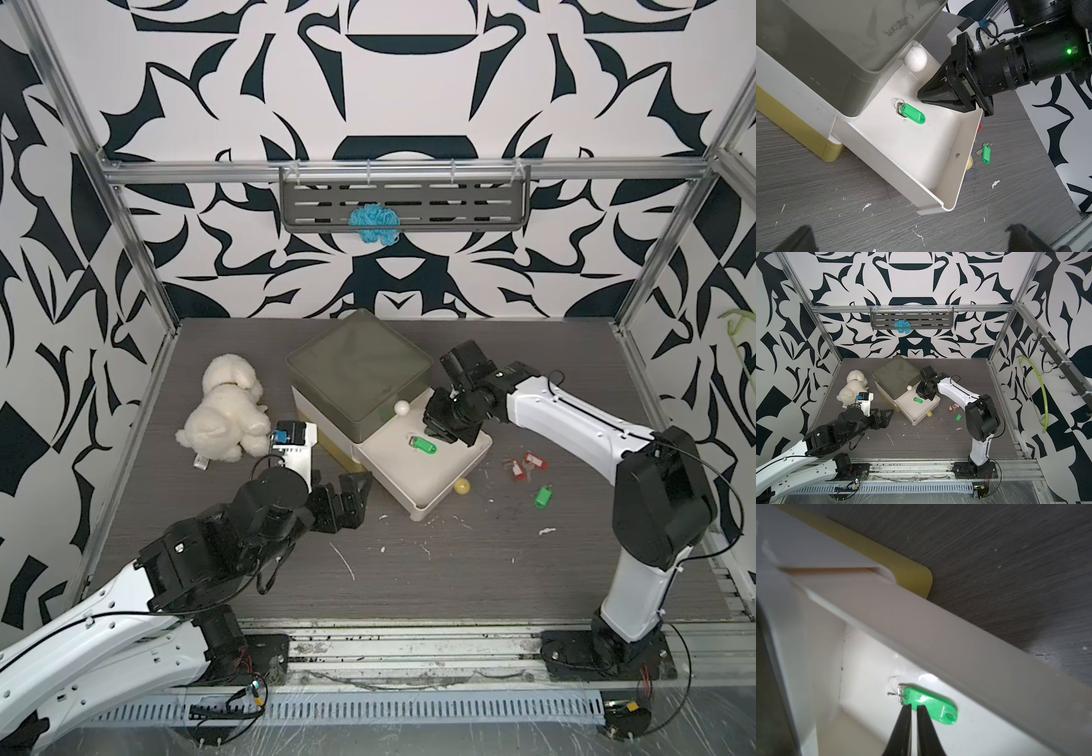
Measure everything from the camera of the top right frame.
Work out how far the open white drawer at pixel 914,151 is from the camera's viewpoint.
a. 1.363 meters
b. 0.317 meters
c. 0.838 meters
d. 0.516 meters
b

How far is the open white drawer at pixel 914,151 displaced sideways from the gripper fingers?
right 0.009 meters

